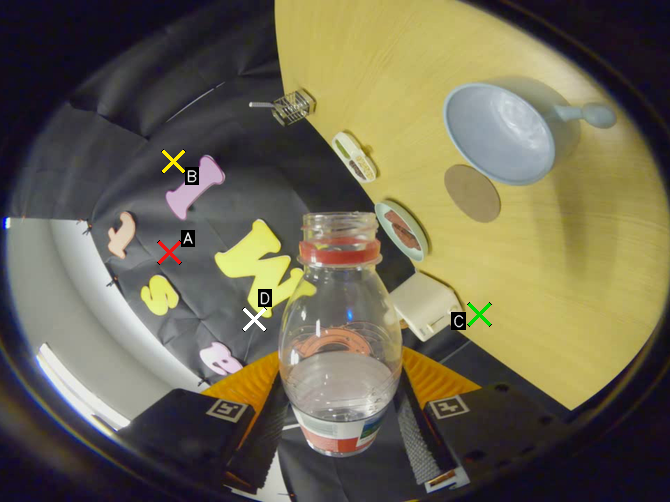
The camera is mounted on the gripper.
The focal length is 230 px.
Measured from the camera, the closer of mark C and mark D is mark C.
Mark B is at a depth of 636 mm.
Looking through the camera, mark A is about 705 mm away.
